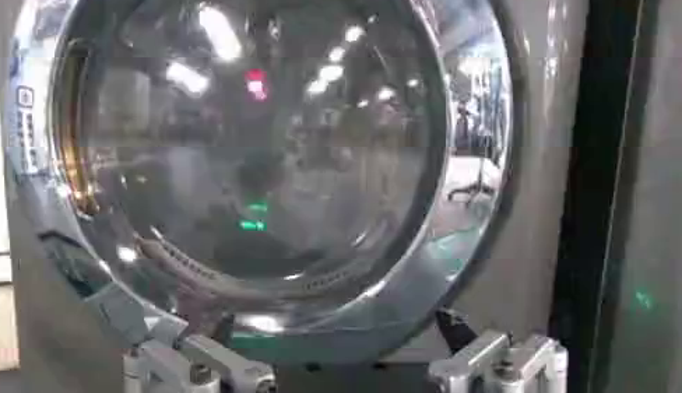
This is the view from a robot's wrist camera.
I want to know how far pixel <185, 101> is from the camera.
Looks like 57.2cm.

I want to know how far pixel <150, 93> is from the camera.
Looks like 57.4cm.

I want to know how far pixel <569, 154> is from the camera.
Looks like 57.2cm.

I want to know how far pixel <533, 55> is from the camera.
Looks like 54.3cm.

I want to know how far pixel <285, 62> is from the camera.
Looks like 56.7cm.

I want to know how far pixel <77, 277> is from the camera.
Looks like 53.3cm.

